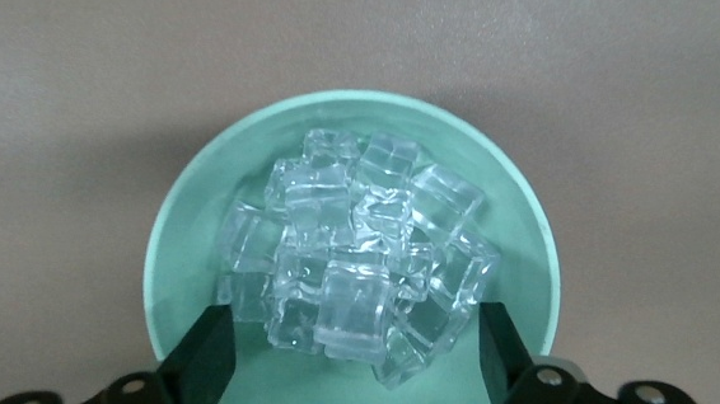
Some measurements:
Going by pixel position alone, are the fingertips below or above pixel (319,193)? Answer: below
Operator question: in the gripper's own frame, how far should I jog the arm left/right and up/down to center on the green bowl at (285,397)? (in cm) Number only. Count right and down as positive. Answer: (-2.8, 3.9)
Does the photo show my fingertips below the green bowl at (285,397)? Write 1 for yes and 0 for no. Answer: 0
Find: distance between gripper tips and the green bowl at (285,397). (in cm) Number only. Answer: 5.1
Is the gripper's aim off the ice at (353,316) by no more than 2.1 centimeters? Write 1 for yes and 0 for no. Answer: 1
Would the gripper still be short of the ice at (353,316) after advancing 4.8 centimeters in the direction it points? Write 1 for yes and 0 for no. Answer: 0
